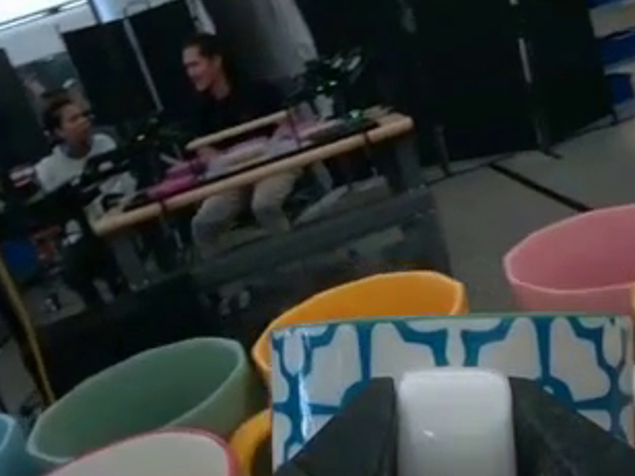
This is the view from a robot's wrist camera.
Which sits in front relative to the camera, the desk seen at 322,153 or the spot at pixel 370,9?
desk seen at 322,153
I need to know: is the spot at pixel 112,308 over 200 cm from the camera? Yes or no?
Yes.
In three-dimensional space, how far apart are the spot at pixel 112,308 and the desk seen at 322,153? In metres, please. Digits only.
0.958
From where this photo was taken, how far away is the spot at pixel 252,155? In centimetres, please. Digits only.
283.5
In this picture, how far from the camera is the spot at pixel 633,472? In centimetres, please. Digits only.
6.7
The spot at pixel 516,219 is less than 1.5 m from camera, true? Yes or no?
No.
